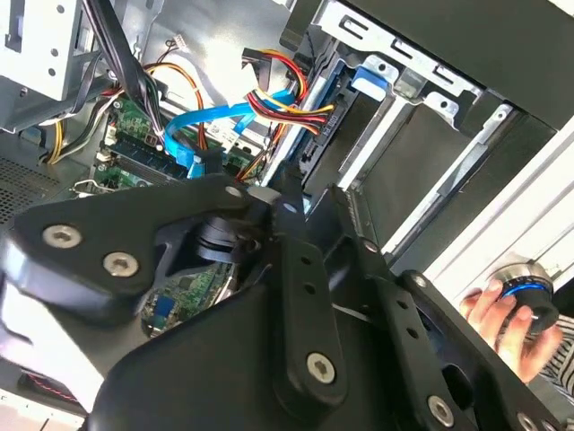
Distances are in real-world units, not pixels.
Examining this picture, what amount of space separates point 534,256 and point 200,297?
40.3 cm

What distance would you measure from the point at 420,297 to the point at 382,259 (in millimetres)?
16

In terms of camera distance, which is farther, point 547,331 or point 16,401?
point 547,331

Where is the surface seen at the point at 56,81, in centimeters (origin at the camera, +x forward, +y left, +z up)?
(17.7, 11.5, 6.7)

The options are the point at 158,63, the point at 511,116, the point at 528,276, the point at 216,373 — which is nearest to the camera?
the point at 216,373

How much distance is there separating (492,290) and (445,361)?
1.186 feet

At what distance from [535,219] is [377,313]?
0.385 metres

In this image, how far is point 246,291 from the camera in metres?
0.082

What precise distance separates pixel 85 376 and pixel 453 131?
22.4 centimetres

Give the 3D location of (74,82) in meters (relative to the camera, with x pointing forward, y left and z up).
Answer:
(0.249, 0.149, 0.093)

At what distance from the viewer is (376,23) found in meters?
0.147

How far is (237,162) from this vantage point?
0.356 meters

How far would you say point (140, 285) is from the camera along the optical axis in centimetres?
6.6

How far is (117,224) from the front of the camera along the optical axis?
3.01 inches

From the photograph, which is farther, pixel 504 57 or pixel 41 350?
pixel 504 57

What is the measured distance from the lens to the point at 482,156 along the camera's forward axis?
171mm

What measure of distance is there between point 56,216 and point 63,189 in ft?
1.034

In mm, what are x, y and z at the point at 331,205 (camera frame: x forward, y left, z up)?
(144, -19, 3)

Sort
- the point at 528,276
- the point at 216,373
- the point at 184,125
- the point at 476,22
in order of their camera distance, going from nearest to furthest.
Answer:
the point at 216,373 → the point at 476,22 → the point at 184,125 → the point at 528,276

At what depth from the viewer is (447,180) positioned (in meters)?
0.183

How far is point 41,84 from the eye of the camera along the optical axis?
178 mm

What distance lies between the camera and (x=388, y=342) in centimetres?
8.0

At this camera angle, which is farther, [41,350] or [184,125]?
[184,125]
